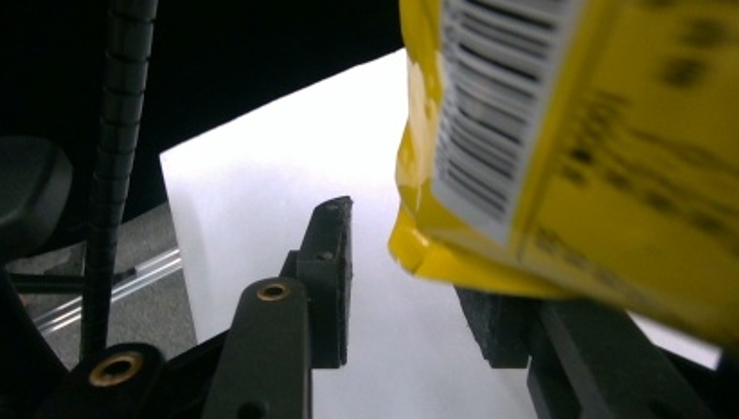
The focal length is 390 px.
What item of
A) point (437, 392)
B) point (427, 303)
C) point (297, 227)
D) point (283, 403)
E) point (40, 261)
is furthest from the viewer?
point (40, 261)

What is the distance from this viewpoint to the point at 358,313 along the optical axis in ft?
0.620

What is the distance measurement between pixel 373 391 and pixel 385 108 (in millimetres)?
200

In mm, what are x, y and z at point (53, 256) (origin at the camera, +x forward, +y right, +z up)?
(1273, -1034, -153)

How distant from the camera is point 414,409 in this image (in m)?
0.156

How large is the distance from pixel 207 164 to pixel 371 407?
0.709 ft

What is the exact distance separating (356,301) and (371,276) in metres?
0.015

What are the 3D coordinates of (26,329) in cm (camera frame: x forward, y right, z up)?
(23.2, -20.4, -7.2)

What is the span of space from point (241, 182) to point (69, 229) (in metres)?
1.194

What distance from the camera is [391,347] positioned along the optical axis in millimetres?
174

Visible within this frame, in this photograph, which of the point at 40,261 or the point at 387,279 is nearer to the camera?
the point at 387,279

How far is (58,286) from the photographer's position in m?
1.107

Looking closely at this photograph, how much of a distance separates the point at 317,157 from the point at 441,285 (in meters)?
0.132

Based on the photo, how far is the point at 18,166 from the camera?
194 mm

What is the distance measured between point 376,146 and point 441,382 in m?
0.159

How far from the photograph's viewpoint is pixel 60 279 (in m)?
1.115

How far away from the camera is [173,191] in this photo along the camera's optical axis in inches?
11.14

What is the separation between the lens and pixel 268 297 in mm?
70

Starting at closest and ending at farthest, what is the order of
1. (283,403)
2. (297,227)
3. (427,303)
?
1. (283,403)
2. (427,303)
3. (297,227)

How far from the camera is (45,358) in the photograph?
0.823 feet

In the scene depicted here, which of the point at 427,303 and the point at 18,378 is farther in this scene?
the point at 18,378

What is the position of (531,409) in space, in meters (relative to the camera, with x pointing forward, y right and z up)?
(0.146, 0.061, -0.075)
